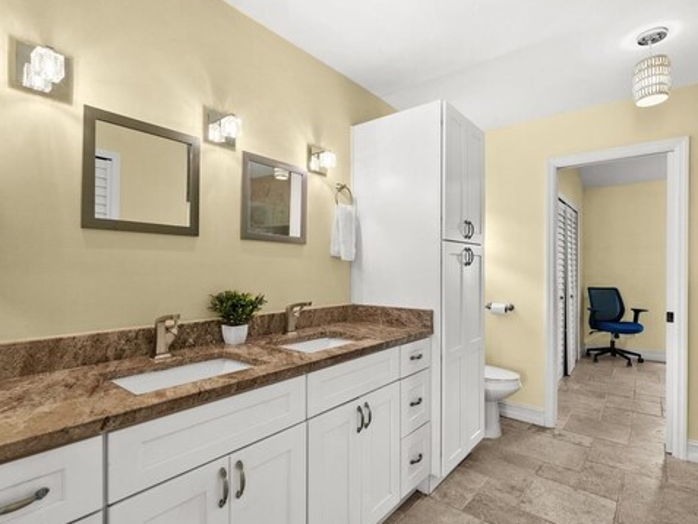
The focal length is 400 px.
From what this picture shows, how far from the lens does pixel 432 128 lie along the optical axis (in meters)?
2.23

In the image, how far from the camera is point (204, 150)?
181cm

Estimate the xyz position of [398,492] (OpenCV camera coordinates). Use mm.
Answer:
(243, 1129, 1907)

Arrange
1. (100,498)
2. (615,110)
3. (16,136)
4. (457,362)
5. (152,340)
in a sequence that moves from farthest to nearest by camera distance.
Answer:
1. (615,110)
2. (457,362)
3. (152,340)
4. (16,136)
5. (100,498)

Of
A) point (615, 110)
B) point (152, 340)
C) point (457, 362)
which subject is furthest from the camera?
point (615, 110)

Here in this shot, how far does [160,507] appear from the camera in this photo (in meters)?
1.01

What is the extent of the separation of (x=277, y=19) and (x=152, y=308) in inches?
61.3

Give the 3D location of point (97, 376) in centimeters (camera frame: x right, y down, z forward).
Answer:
(-81, 37, 127)

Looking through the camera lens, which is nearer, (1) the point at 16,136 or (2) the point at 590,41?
(1) the point at 16,136

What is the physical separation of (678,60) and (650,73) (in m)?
0.40

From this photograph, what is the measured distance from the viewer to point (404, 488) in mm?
1946

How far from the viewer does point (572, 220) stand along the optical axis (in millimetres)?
4886

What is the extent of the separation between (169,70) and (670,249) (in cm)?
317

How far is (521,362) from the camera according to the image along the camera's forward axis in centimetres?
320

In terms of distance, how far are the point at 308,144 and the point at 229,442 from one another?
67.0 inches

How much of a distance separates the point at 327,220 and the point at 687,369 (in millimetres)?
2558

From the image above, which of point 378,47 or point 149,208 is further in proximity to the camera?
point 378,47

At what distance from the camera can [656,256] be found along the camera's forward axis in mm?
5304

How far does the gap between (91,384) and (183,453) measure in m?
0.38

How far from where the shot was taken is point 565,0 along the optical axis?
1848 millimetres

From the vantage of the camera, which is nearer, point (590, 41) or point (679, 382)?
point (590, 41)

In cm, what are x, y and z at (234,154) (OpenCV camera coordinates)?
(-55, -52, 194)

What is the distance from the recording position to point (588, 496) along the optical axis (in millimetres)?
2115
